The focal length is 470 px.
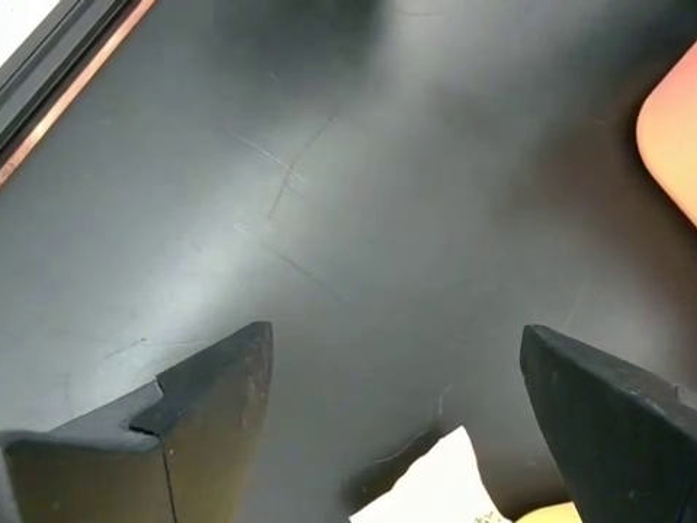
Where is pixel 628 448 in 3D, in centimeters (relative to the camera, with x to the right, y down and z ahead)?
(4.3, 2.8, 7.0)

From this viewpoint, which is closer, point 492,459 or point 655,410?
point 655,410

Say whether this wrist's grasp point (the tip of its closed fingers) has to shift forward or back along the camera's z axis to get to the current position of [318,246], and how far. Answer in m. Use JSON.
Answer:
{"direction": "forward", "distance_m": 0.166}

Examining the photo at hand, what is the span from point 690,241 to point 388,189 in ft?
0.77

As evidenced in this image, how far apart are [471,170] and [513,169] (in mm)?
32

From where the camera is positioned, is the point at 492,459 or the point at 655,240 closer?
the point at 492,459

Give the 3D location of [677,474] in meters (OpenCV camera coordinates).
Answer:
(0.044, 0.028, 0.061)

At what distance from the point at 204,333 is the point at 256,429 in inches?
6.62

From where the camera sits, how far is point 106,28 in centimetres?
25.8

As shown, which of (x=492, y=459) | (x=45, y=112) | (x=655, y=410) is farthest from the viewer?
(x=492, y=459)

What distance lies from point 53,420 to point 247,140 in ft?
0.58

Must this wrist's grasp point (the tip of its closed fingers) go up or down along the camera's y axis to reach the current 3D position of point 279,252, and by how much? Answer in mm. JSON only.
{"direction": "up", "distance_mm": 25}

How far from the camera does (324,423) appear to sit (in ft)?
0.85

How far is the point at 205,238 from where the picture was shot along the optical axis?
0.26 meters

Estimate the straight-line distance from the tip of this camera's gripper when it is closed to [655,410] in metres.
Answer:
0.05

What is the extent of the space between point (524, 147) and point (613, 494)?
282 millimetres

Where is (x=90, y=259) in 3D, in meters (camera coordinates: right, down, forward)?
(-0.134, -0.001, 0.245)

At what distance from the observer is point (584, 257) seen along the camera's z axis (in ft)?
1.04

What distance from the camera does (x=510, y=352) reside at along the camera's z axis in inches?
11.55

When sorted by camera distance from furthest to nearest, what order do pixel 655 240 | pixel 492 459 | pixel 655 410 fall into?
pixel 655 240 → pixel 492 459 → pixel 655 410

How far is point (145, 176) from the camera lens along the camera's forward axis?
25.8 cm

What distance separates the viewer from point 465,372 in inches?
11.19

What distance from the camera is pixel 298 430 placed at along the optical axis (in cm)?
25.7

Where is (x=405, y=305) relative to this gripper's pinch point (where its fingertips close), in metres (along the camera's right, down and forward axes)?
(0.023, 0.006, 0.173)

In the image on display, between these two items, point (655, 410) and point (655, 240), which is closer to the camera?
point (655, 410)

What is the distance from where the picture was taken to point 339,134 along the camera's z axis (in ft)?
0.94

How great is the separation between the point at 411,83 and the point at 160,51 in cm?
15.3
